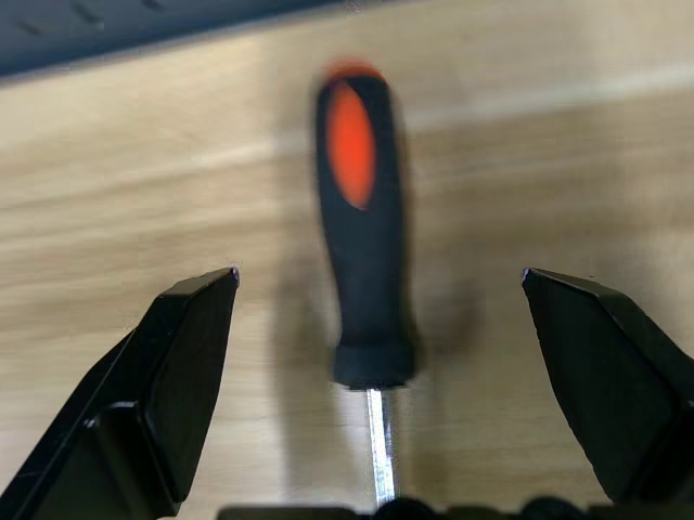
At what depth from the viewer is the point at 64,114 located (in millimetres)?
168

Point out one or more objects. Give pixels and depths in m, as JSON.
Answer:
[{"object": "handle", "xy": [364, 229], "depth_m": 0.121}]

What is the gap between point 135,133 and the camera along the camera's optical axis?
6.18 inches

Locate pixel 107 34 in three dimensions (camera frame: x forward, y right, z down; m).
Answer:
(0.159, -0.090, -0.086)

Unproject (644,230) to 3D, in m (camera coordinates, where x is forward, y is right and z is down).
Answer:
(0.113, 0.080, -0.008)

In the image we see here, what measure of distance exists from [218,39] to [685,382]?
0.173 meters

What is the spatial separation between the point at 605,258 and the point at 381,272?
0.199ft

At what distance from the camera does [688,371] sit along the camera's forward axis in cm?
6.4

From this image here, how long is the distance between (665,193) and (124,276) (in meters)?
0.165

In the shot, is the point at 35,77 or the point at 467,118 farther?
the point at 35,77

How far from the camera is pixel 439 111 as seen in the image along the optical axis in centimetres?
13.1

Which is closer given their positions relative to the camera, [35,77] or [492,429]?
[492,429]

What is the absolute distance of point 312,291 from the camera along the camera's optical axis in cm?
12.8

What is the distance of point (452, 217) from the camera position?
12.3 cm

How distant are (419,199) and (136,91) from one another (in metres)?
0.119

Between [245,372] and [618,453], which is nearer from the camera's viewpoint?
[618,453]

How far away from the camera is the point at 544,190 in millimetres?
120

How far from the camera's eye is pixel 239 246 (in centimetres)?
13.6
